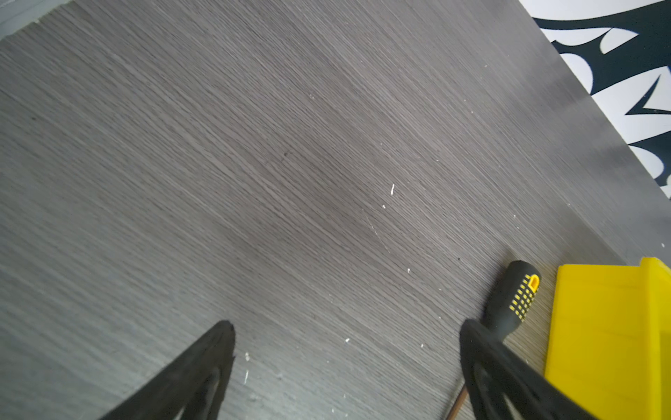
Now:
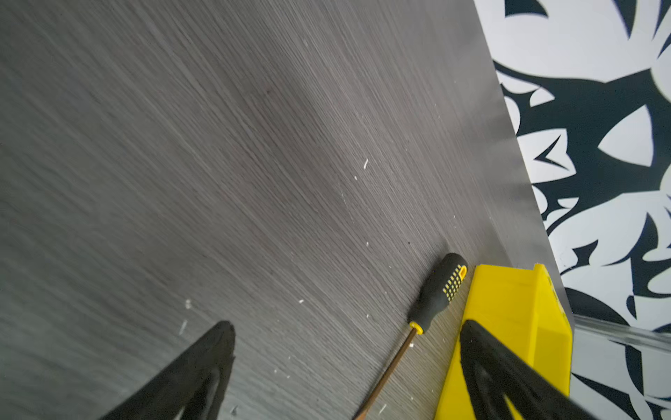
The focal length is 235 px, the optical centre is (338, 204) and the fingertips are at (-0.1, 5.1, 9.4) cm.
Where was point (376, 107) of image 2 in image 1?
[394, 129]
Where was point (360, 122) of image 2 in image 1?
[379, 150]
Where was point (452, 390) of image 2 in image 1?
out of view
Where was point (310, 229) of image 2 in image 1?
[344, 269]
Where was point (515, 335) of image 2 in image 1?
[626, 351]
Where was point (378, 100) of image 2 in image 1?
[395, 121]
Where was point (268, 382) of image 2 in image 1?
out of view
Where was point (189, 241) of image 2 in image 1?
[240, 302]
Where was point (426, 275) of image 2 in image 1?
[488, 290]
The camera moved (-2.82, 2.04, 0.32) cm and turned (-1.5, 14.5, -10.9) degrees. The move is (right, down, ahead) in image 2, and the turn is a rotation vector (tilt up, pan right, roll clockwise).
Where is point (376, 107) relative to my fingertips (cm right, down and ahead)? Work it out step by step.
In image 1: (394, 129)
Lens distortion: small
Corrected for the turn = (394, 129) rotated by (1.5, -14.5, 10.9) degrees = (347, 131)
Disparity in x = 347 - 376 = -29 px
Pixels from centre = 347 - 338 = 9 px
Depth = (focal length * move right - pixels from centre * move ahead) / disparity = (235 * (-2.82) - 9 * 0.32) / (-29) = (-662.7 - 2.88) / (-29) = -665.58 / (-29) = 23.0 cm
Right of the camera ~ 3.7 cm
Down from the camera ~ -8.8 cm
From the fingertips = (right, down, depth) - fingertips = (3.7, -8.8, 23.0) - (-0.1, 5.1, 9.4) = (3.8, -13.9, 13.6) cm
Would closing now pinch that exact spot? no
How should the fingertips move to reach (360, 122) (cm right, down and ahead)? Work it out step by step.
In image 1: (379, 150)
Lens distortion: small
Corrected for the turn = (379, 150) rotated by (1.5, -14.5, 10.9) degrees = (329, 148)
Disparity in x = 329 - 360 = -31 px
Pixels from centre = 329 - 338 = -9 px
Depth = (focal length * move right - pixels from centre * move ahead) / disparity = (235 * (-2.82) - (-9) * 0.32) / (-31) = (-662.7 - (-2.88)) / (-31) = -659.82 / (-31) = 21.3 cm
Right of the camera ~ 2.0 cm
Down from the camera ~ -6.9 cm
From the fingertips = (right, down, depth) - fingertips = (2.0, -6.9, 21.3) - (-0.1, 5.1, 9.4) = (2.1, -12.0, 11.9) cm
Would closing now pinch that exact spot? no
